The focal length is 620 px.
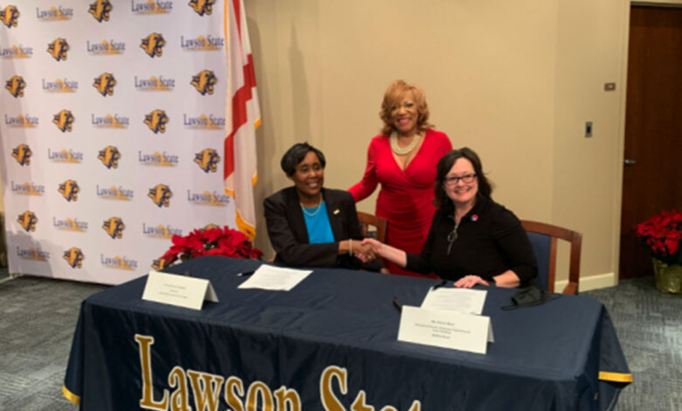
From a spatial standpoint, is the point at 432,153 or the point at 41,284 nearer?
the point at 432,153

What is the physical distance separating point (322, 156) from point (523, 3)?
2.27 meters

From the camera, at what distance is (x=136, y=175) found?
4.50 meters

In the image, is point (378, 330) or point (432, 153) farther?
point (432, 153)

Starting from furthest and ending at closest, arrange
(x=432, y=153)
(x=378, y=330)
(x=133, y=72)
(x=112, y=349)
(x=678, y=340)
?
(x=133, y=72)
(x=678, y=340)
(x=432, y=153)
(x=112, y=349)
(x=378, y=330)

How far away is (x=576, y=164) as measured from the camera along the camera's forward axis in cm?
443

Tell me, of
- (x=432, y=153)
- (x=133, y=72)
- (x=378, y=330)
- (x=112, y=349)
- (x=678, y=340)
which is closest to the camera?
(x=378, y=330)

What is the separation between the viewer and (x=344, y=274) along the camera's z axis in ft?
7.50

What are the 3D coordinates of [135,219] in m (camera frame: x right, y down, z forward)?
(-1.51, 0.10, 4.57)

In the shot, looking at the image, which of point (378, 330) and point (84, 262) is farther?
point (84, 262)

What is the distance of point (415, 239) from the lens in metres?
3.01

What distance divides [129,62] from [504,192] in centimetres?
278

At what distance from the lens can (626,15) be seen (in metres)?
4.34

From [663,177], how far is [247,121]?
321cm

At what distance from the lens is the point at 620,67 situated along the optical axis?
14.5 ft

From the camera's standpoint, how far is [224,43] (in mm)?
4047

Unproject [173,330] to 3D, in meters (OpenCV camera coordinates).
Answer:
(-0.51, 0.39, 1.91)

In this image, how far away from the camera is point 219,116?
4.19m

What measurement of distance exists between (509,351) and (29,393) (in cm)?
247

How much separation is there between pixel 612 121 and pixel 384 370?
3563 mm

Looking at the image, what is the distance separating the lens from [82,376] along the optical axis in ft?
6.78

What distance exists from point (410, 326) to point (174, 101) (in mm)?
3162

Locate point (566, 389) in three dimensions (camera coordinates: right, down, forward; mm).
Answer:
(497, 407, 1372)
